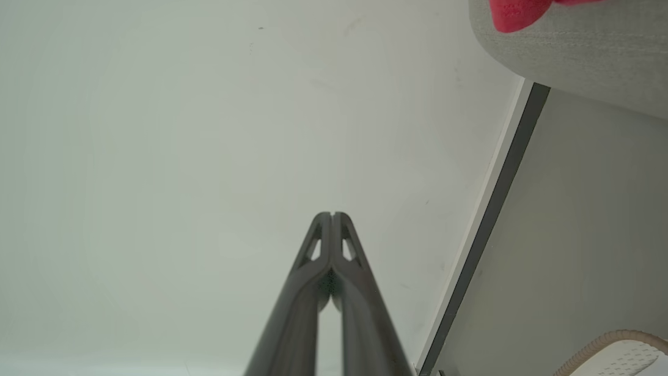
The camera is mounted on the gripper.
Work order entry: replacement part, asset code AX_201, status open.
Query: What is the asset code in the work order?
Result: AX_201
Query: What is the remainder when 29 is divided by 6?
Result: It is 5.
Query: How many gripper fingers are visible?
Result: Two gripper fingers are visible.
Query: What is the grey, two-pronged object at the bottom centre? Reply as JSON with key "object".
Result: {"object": "gripper"}
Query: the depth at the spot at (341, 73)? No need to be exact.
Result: ~589 mm
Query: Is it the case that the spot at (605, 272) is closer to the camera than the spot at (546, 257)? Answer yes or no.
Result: yes
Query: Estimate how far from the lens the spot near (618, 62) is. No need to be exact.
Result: ~185 mm
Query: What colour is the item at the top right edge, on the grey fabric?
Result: It is pinkish red.
